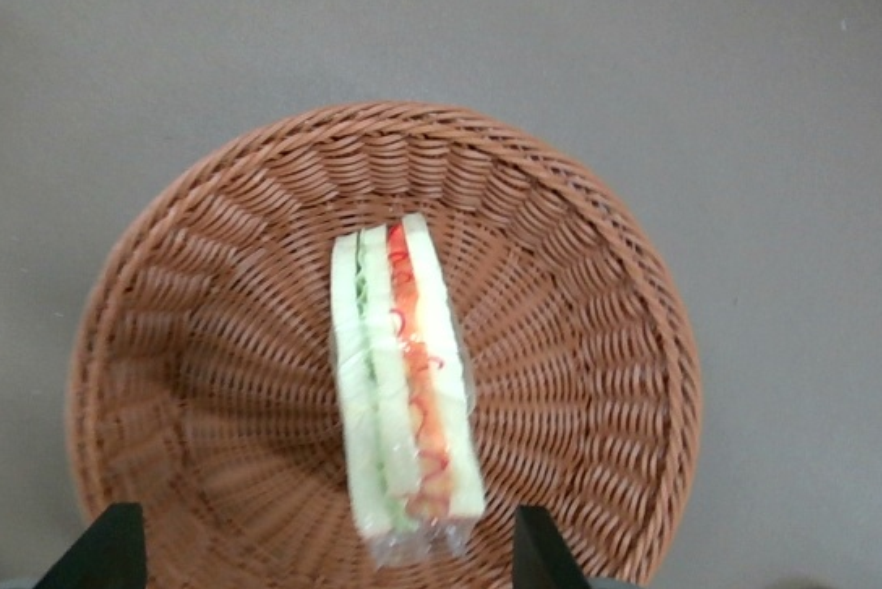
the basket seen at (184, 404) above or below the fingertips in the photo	Above
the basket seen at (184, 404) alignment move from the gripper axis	Left 3.5 inches; down 0.9 inches
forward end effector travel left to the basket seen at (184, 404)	6.5 inches
